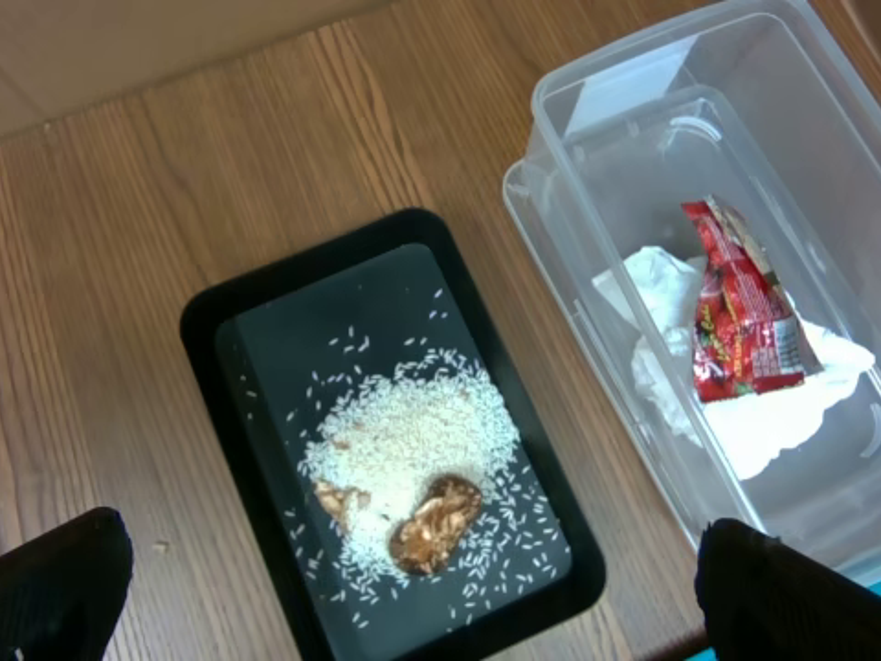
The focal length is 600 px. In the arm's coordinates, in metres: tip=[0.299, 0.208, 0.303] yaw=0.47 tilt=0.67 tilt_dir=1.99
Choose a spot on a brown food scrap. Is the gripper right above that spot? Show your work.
Brown food scrap: pixel (424, 540)
Where the gripper would land: (393, 483)
Offset right in the image ~ 0.021 m
Offset up in the image ~ -0.035 m
Image right, in the arm's axes = (cos(yaw), sin(yaw)) = (cos(0.47), sin(0.47)) = (0.892, 0.453)
Image up, in the arm's axes = (-sin(yaw), cos(yaw)) = (-0.453, 0.892)
Move = offset right * image right + offset up * image up = 0.021 * (0.892, 0.453) + (-0.035) * (-0.453, 0.892) = (0.035, -0.022) m
New position = tip + move = (0.299, 0.208) + (0.035, -0.022) = (0.334, 0.186) m
Distance to move = sqrt(0.035**2 + (-0.022)**2) = 0.041 m
Lined up (within 0.02 m)? 0.041 >= 0.02, so no
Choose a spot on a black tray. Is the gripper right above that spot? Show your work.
Black tray: pixel (380, 281)
Where the gripper would land: (393, 483)
Offset right in the image ~ -0.012 m
Offset up in the image ~ 0.138 m
Image right, in the arm's axes = (cos(yaw), sin(yaw)) = (cos(0.47), sin(0.47)) = (0.892, 0.453)
Image up, in the arm's axes = (-sin(yaw), cos(yaw)) = (-0.453, 0.892)
Move = offset right * image right + offset up * image up = -0.012 * (0.892, 0.453) + 0.138 * (-0.453, 0.892) = (-0.073, 0.118) m
New position = tip + move = (0.299, 0.208) + (-0.073, 0.118) = (0.226, 0.326) m
Distance to move = sqrt((-0.073)**2 + 0.118**2) = 0.139 m
Lined up (within 0.02 m)? 0.139 >= 0.02, so no
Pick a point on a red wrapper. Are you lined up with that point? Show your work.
Red wrapper: pixel (751, 351)
Where the gripper would land: (393, 483)
Offset right in the image ~ 0.215 m
Offset up in the image ~ 0.080 m
Image right, in the arm's axes = (cos(yaw), sin(yaw)) = (cos(0.47), sin(0.47)) = (0.892, 0.453)
Image up, in the arm's axes = (-sin(yaw), cos(yaw)) = (-0.453, 0.892)
Move = offset right * image right + offset up * image up = 0.215 * (0.892, 0.453) + 0.080 * (-0.453, 0.892) = (0.156, 0.169) m
New position = tip + move = (0.299, 0.208) + (0.156, 0.169) = (0.455, 0.377) m
Distance to move = sqrt(0.156**2 + 0.169**2) = 0.230 m
Lined up (within 0.02 m)? 0.230 >= 0.02, so no
